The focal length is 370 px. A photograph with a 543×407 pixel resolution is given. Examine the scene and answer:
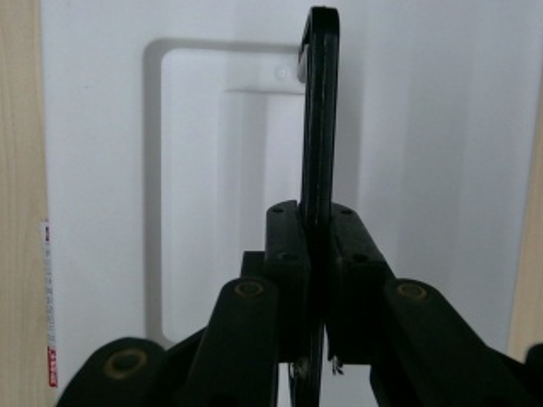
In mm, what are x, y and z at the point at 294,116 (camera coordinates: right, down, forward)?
(10, -39, 163)

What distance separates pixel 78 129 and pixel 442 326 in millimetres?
159

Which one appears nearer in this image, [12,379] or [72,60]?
[72,60]

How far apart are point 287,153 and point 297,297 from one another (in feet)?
0.32

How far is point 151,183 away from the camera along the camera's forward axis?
6.53 inches

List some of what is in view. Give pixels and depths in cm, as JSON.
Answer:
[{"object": "white lid", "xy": [436, 128], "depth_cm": 16.3}, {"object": "thin black handle", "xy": [319, 109], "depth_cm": 8.7}]

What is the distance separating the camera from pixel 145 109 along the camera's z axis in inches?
6.30

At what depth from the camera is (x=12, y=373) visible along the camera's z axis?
27.8cm

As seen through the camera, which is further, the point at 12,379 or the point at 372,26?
the point at 12,379

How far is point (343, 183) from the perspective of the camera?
0.17 meters

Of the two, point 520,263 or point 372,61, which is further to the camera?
point 520,263

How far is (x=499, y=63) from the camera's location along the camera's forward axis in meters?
0.16

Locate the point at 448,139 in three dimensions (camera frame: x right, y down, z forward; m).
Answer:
(0.079, -0.028, 0.164)

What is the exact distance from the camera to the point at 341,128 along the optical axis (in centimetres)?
16.1

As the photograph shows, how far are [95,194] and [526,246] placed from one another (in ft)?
1.05

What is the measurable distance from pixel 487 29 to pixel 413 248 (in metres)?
0.10

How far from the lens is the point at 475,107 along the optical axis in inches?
6.39

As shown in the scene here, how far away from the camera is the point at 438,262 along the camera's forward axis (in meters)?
0.17
